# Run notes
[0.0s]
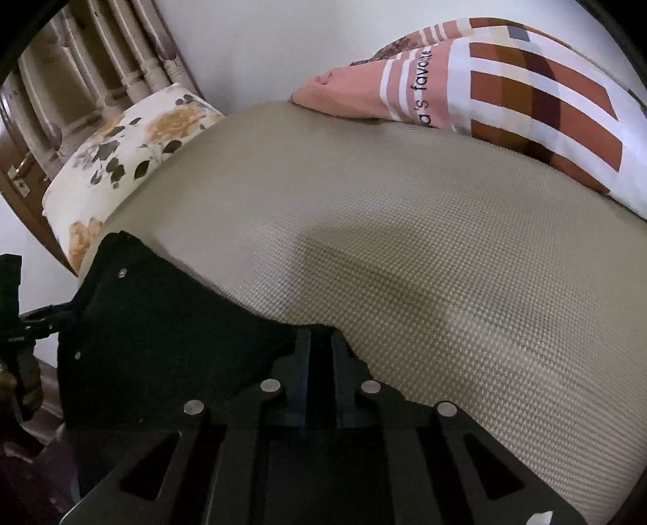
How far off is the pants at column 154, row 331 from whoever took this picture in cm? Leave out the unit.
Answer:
15.6
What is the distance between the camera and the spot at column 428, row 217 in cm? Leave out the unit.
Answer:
15.5
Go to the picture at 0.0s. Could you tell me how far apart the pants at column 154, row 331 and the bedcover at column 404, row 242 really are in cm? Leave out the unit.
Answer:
19.4
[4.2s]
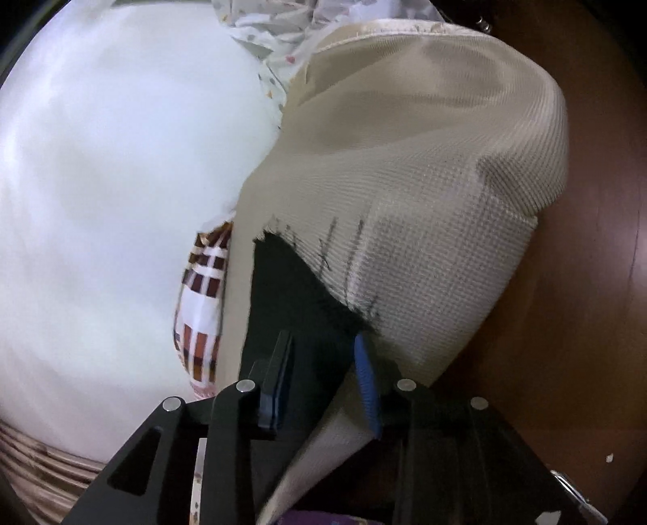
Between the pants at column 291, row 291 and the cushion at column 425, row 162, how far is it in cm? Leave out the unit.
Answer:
13.9
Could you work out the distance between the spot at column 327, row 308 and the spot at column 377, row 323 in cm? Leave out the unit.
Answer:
3.7
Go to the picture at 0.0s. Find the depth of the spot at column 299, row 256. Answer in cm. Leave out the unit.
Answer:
16.7
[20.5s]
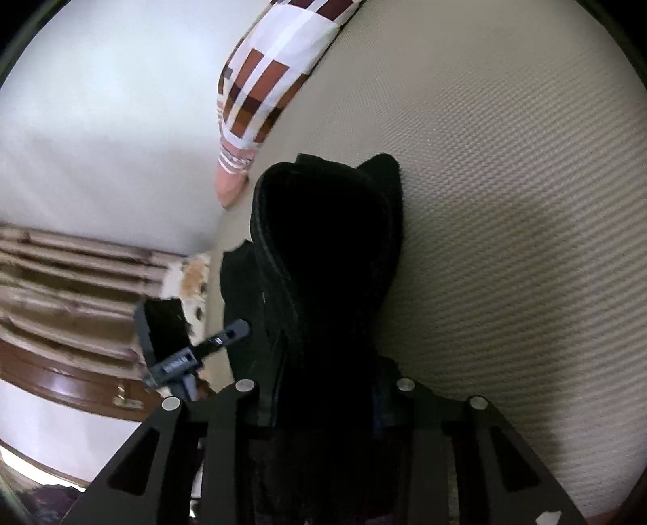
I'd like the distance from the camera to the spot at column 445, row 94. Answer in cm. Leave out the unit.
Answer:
9.3
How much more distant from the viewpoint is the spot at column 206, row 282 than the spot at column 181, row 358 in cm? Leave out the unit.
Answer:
64.5
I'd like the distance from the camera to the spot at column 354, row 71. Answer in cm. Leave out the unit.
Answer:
17.6
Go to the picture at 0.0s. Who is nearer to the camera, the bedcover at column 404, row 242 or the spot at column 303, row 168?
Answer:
bedcover at column 404, row 242
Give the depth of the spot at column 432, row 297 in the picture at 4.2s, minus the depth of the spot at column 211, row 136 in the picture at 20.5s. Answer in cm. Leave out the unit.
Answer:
-46.7
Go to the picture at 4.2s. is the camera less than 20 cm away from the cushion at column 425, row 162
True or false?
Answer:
true
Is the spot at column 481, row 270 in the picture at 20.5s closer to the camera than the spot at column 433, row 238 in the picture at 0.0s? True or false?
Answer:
true
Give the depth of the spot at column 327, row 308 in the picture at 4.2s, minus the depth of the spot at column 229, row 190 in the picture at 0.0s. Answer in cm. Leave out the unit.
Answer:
-9.6
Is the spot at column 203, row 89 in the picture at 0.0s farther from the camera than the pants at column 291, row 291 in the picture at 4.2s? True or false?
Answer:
true
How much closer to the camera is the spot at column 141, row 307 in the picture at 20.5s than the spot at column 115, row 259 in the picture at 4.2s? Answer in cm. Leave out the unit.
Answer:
33.5
